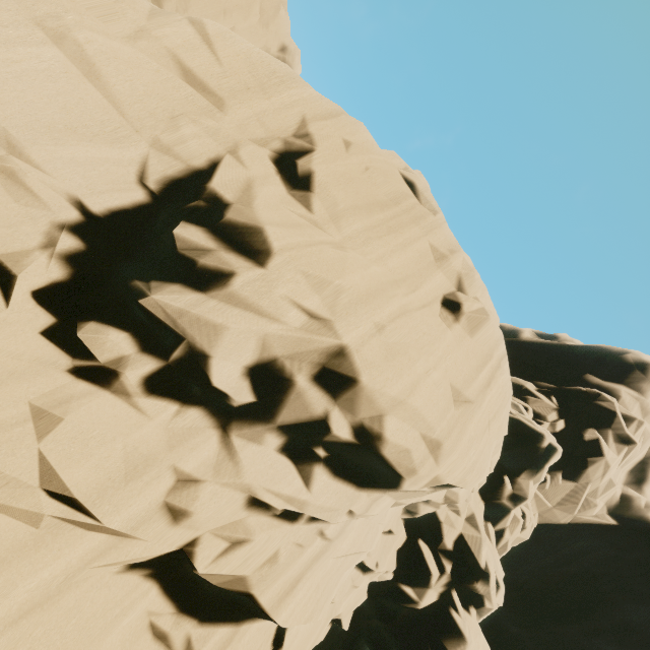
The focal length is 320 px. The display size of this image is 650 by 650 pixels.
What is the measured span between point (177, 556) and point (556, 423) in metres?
21.2

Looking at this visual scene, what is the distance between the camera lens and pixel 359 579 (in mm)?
10812

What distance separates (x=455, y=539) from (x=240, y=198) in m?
14.3

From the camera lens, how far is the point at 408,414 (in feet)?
21.7

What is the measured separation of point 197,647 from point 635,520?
2785 centimetres

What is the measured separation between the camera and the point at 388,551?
1134 cm

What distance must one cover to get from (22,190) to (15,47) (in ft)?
7.73

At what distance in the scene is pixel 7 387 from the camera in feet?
15.8

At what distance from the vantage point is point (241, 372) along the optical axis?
588 cm

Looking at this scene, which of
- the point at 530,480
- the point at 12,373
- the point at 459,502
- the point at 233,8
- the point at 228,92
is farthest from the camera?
the point at 233,8

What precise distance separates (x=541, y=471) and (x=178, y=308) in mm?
16837

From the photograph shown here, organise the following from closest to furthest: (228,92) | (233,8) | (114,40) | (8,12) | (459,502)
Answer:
1. (8,12)
2. (114,40)
3. (228,92)
4. (459,502)
5. (233,8)

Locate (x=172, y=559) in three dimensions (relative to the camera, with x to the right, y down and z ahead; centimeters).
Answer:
(-292, 447, 620)

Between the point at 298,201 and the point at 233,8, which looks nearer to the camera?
the point at 298,201

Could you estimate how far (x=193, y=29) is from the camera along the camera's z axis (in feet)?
22.5

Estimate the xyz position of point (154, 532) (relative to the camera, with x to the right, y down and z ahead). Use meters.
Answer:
(-2.87, 3.50, 5.48)

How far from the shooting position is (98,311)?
18.4ft

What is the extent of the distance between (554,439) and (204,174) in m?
16.6

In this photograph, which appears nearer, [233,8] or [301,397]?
[301,397]

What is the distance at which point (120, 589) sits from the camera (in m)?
5.75

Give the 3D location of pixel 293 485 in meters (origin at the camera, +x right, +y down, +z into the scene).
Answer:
(-0.63, 3.15, 6.35)

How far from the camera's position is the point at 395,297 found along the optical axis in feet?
25.3
